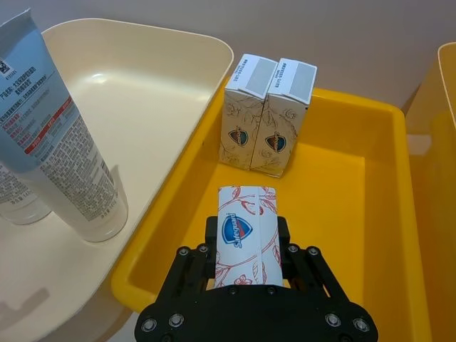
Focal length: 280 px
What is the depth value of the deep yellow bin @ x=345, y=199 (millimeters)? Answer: 285 millimeters
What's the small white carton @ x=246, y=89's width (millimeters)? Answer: 34 millimeters
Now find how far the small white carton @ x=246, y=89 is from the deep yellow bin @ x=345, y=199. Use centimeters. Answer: 15.3 centimeters
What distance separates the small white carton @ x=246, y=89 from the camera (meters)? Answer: 0.231 meters
